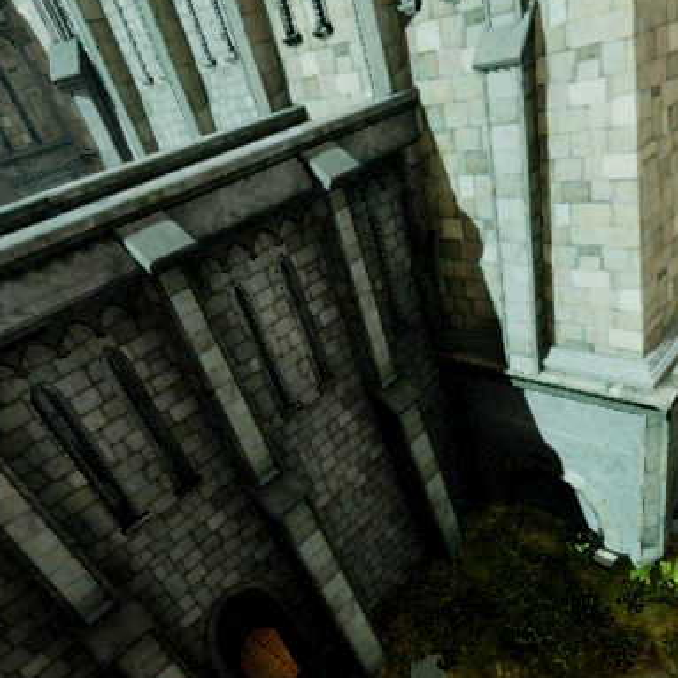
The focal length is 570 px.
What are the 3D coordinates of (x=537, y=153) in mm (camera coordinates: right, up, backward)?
(3378, 3044, -9747)

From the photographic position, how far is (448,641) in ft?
37.5

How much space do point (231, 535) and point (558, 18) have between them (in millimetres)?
9736

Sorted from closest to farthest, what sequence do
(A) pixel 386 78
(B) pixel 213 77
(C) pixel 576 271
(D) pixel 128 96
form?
1. (C) pixel 576 271
2. (A) pixel 386 78
3. (B) pixel 213 77
4. (D) pixel 128 96

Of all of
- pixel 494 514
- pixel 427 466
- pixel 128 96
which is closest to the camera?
pixel 427 466

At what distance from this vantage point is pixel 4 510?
7282mm

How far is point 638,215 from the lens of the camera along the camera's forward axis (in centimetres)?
890

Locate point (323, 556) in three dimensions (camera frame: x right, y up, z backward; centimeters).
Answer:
(-28, -417, -1039)

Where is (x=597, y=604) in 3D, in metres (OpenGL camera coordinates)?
(5.57, -5.70, -10.88)

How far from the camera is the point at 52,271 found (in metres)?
7.64

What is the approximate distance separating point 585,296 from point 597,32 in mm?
3982

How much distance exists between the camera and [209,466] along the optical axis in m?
9.63

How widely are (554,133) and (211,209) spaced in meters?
5.57

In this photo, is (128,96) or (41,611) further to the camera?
(128,96)

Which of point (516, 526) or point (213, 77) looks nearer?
point (516, 526)

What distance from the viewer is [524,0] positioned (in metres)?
8.91

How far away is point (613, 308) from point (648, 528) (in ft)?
16.4

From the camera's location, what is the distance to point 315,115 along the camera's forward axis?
1347 centimetres

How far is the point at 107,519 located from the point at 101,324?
2.87 meters

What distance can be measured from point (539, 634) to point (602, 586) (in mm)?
1892

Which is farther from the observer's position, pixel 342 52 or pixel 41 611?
pixel 342 52

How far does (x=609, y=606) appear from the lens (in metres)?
10.9

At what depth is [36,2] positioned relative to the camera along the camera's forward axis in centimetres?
1913
